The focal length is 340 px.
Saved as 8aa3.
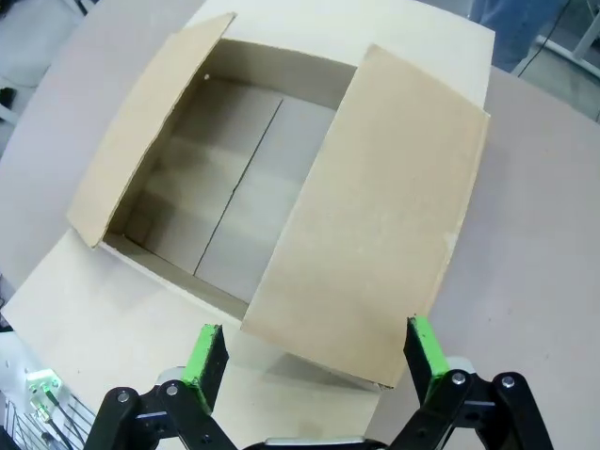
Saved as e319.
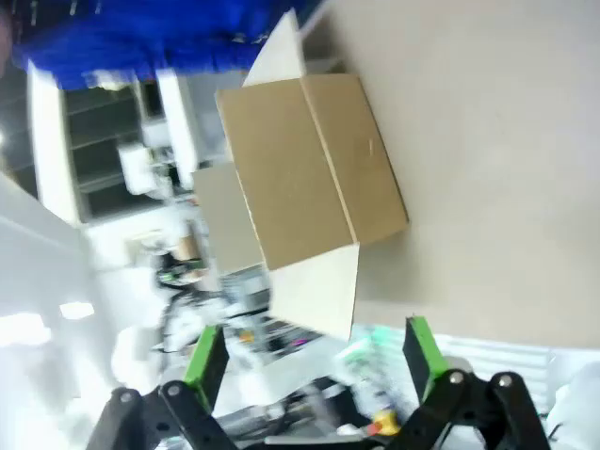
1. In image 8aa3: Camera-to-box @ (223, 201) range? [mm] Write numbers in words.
three hundred eighty-seven millimetres
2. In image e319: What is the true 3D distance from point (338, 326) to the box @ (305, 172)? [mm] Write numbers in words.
two hundred eleven millimetres
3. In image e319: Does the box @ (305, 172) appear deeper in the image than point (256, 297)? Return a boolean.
false
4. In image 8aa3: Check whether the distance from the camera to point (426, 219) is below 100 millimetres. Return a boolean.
false
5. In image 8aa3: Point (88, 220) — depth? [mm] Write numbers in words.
two hundred fifty-four millimetres
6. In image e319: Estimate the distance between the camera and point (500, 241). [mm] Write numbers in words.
three hundred fifty-two millimetres
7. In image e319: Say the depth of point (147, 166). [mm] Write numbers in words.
four thousand six hundred thirteen millimetres
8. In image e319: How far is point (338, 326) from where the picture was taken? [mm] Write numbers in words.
four hundred forty-five millimetres
